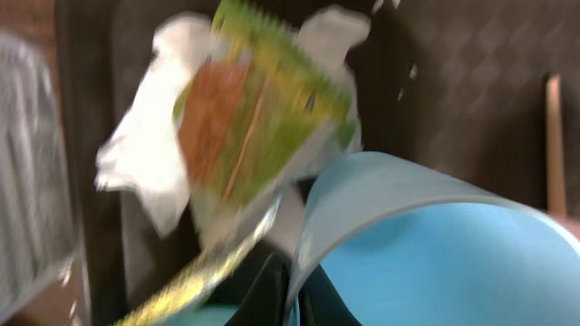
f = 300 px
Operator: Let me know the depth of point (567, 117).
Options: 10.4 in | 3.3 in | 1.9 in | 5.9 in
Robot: 5.9 in
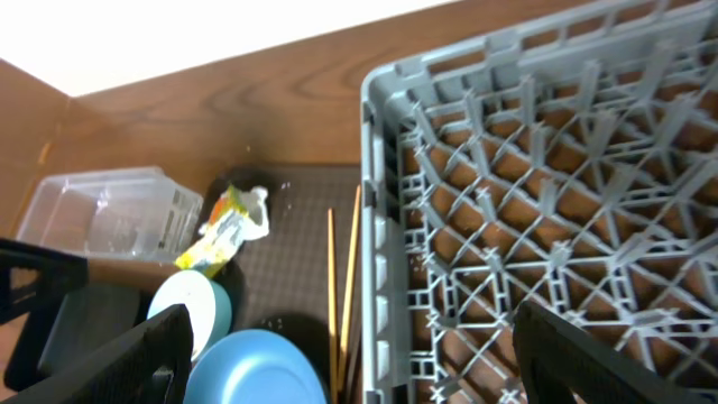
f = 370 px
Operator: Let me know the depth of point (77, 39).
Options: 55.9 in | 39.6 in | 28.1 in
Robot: 28.1 in
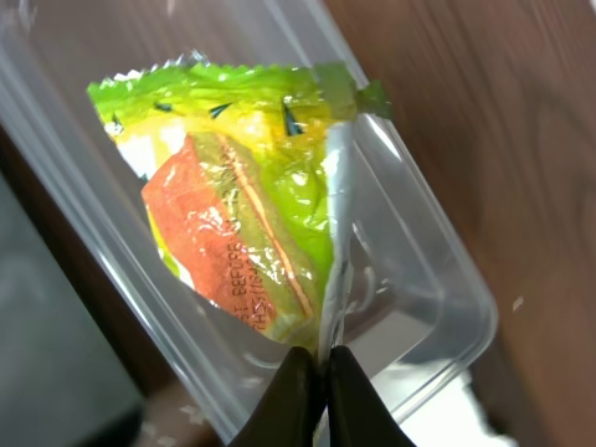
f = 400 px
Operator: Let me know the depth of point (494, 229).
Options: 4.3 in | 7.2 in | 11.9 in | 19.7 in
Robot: 11.9 in
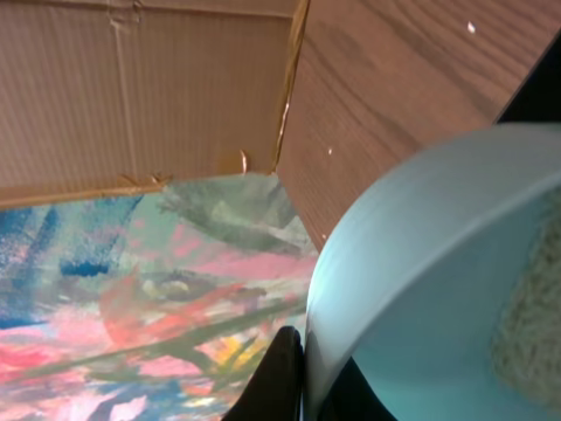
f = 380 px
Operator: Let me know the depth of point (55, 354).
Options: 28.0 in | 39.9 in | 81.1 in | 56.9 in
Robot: 28.0 in
